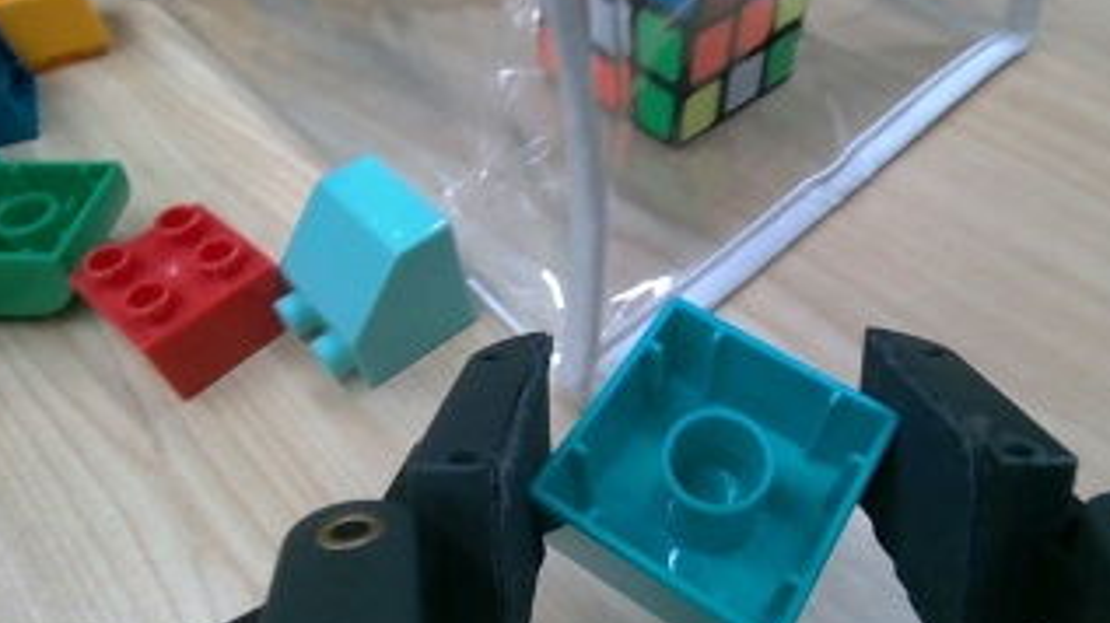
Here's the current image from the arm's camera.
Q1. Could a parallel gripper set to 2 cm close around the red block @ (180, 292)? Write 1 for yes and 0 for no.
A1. 0

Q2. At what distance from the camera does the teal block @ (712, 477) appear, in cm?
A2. Its depth is about 9.2 cm.

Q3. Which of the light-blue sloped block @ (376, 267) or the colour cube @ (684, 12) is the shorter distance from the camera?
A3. The light-blue sloped block, I think.

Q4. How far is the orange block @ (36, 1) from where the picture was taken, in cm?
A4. Approximately 22.6 cm.

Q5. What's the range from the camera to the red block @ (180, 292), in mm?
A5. About 160 mm from the camera.

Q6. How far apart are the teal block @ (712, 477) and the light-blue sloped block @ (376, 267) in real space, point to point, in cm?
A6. 9.2 cm

